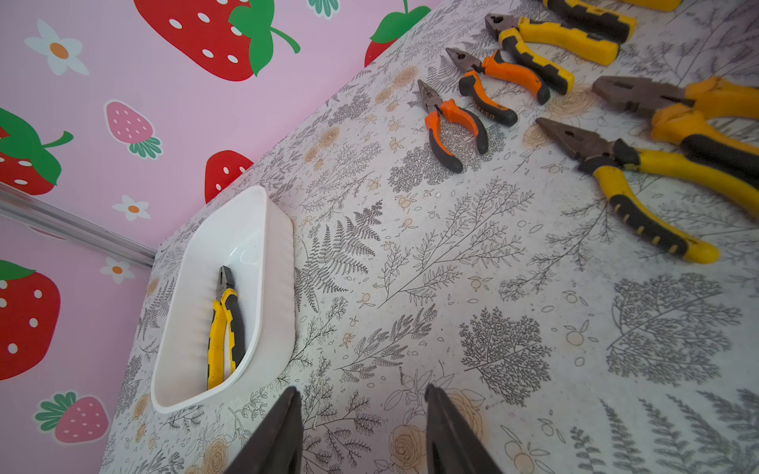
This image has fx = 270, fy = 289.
In comparison with the white storage box near (243, 237), is the yellow-and-black pliers near (605, 157) positioned left or right in the photo? -> right
Would you say the yellow-handled pliers near (227, 316) is farther from the viewer than the yellow-and-black pliers near (605, 157), or closer to the viewer? -> farther
Give the sideways direction in the photo in which the yellow-handled pliers near (227, 316) must be moved to align with the gripper. -> right
Is the gripper's fingertip position short of the white storage box near (243, 237) after moving 50cm forward? -> no
For moving the white storage box near (243, 237) to the yellow-handled pliers near (227, 316), state the direction in the image: up or down. -> down
Considering only up and down in the image, which one takes the gripper away from the yellow-and-black pliers near (605, 157)? -> down
